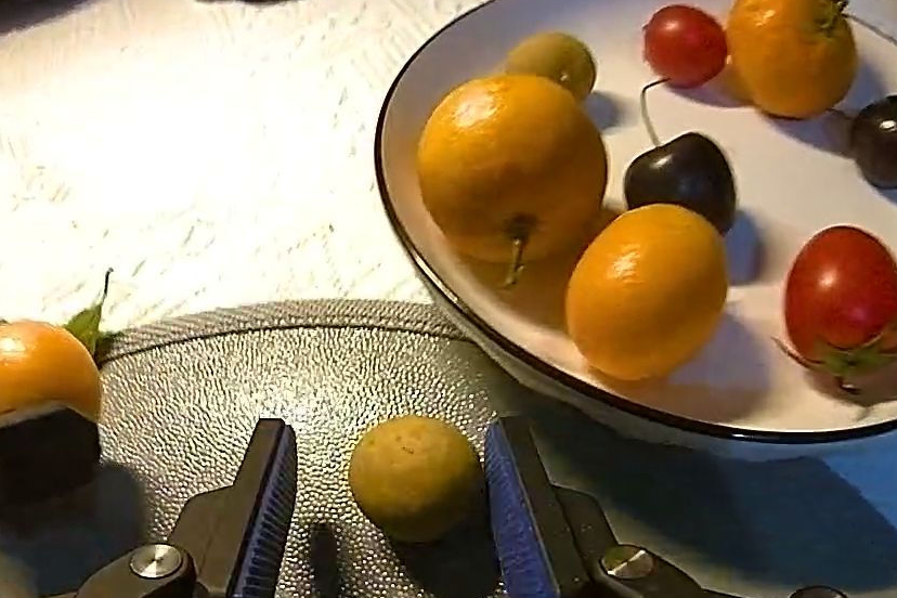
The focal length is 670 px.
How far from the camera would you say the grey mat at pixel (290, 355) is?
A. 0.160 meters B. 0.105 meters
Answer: A
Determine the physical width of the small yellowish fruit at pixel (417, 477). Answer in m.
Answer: 0.024 meters
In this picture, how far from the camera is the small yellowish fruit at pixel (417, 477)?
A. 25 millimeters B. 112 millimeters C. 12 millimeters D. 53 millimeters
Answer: B
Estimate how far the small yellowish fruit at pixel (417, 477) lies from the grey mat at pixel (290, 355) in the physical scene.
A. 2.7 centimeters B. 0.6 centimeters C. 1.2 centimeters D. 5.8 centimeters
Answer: D
